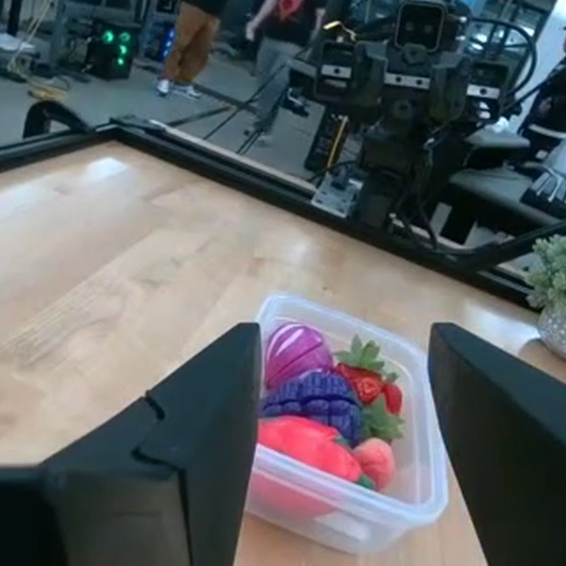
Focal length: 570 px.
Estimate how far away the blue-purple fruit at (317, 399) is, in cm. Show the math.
Actual size ≈ 5.2 cm
Endpoints: (277, 386), (362, 415)
Apparent size = √((362 - 277)² + (415 - 386)²) = 90 px
Distance from the camera = focal length · actual size / apparent size = 570 · 5.2 / 90 = 32.9 cm
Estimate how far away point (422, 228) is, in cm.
81.2
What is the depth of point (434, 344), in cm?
10.5
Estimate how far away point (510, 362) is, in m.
0.09
